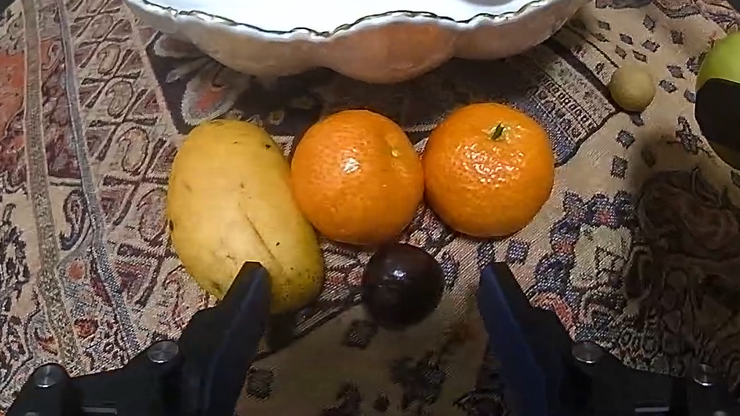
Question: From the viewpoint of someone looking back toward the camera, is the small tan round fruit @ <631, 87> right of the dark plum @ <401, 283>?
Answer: no

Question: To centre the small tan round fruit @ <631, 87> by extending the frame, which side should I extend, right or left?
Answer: right

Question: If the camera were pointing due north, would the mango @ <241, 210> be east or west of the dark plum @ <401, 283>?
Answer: west

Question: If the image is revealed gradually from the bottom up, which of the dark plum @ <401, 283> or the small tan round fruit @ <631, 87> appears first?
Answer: the dark plum

